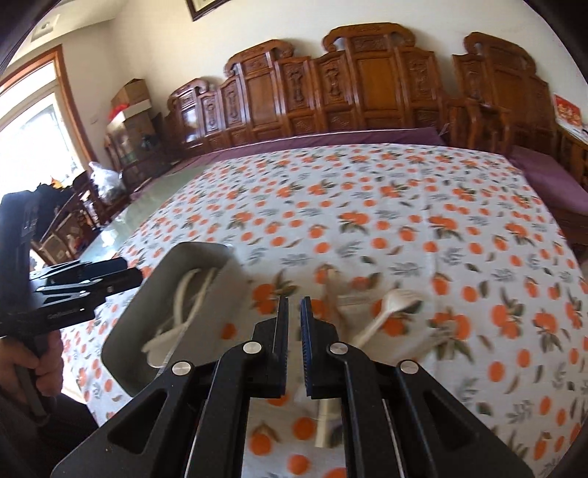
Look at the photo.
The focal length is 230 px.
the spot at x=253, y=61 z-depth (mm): 1060
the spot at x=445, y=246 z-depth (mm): 244
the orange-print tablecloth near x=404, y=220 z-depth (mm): 299
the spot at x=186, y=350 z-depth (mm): 181
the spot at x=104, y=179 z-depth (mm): 1408
